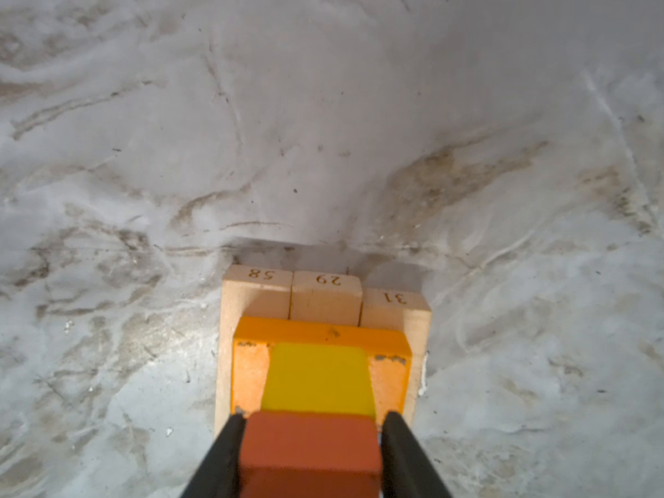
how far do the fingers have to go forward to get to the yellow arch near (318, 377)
12 millimeters
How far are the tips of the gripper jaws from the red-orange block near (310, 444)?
15 millimeters
